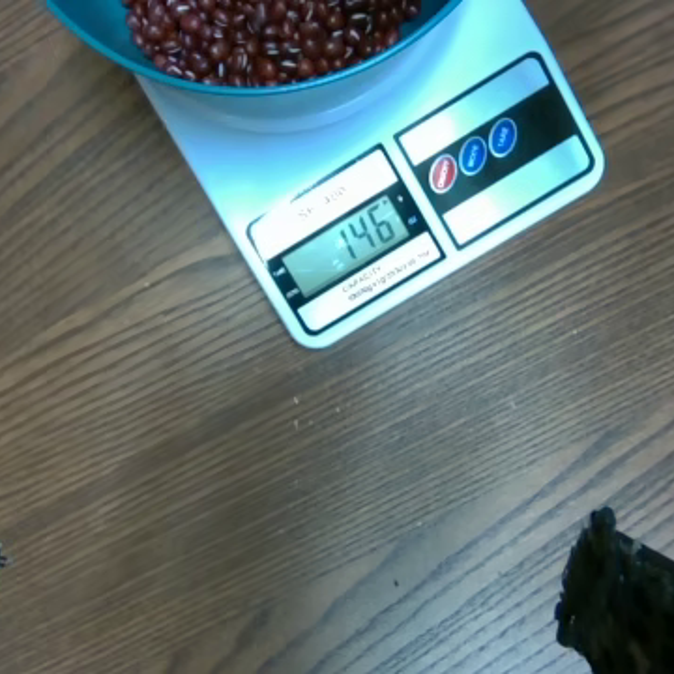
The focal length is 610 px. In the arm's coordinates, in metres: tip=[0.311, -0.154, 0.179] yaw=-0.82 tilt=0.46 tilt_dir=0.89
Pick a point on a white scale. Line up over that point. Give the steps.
White scale: pixel (364, 199)
Going straight down, the gripper lands at: (313, 411)
Offset right in the image ≈ 0.021 m
Offset up in the image ≈ 0.093 m
Image right, in the arm's axes = (cos(yaw), sin(yaw)) = (cos(-0.82), sin(-0.82)) = (0.682, -0.731)
Image up, in the arm's axes = (-sin(yaw), cos(yaw)) = (0.731, 0.682)
Move = offset right · image right + offset up · image up = 0.021 · (0.682, -0.731) + 0.093 · (0.731, 0.682) = (0.082, 0.048) m
New position = tip + move = (0.311, -0.154) + (0.082, 0.048) = (0.393, -0.106) m
Distance to move = √(0.082² + 0.048²) = 0.095 m
Already lined up (within 0.02 m)? 0.095 ≥ 0.02, so no
